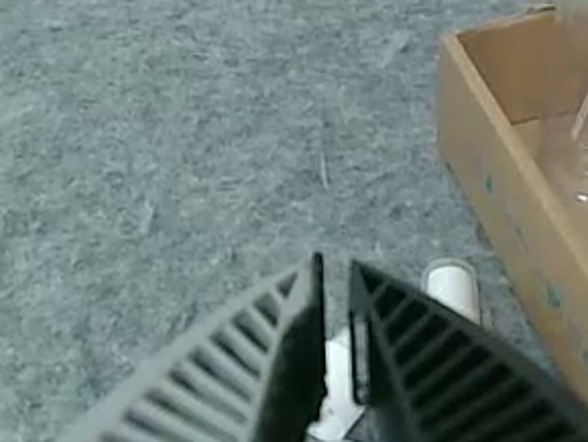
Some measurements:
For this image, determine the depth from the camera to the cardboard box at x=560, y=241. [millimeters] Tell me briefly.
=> Depth: 236 mm.
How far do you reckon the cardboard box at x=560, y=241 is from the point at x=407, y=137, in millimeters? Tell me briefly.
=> 104 mm
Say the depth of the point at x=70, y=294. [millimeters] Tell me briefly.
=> Close to 296 mm.
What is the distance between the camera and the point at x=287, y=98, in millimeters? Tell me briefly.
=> The point at x=287, y=98 sits about 346 mm away.
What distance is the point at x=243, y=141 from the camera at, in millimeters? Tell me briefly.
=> I'd estimate 333 mm.
